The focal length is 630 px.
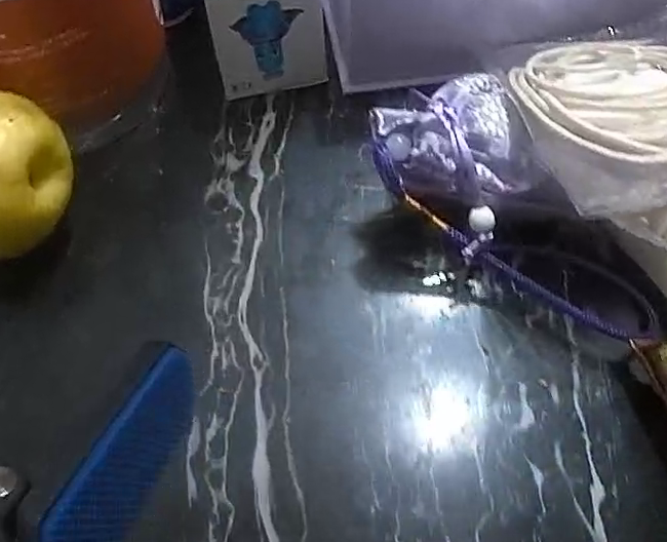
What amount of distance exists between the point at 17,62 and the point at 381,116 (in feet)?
0.396

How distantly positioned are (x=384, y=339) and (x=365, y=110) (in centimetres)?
9.3

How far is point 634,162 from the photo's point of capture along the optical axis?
0.454 ft

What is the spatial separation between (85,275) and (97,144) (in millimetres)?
53

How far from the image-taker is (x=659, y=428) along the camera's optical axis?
168 millimetres

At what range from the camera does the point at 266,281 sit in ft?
0.648

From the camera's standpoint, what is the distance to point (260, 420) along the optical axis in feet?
0.577

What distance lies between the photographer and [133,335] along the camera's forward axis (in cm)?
18.9

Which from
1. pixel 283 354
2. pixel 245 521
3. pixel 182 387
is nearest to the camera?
pixel 182 387

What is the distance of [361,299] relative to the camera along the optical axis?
0.636 ft

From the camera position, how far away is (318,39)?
219 millimetres

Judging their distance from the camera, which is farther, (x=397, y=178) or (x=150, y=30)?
(x=150, y=30)

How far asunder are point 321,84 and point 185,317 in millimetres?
108

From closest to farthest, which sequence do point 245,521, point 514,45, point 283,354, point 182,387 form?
point 182,387 → point 245,521 → point 283,354 → point 514,45

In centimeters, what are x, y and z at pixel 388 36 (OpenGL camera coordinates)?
(1.9, 8.4, -21.5)

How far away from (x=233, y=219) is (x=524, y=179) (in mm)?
95

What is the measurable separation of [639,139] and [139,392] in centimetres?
12.9

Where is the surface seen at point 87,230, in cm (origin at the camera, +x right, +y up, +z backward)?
(-8.5, 1.1, -20.7)

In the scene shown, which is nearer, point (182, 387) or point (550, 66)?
point (182, 387)

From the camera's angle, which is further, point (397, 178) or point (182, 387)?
point (397, 178)

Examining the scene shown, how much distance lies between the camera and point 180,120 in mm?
231

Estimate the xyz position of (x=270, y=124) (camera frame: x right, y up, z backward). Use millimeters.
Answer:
(-24, 53, -230)

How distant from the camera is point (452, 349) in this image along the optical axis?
185mm
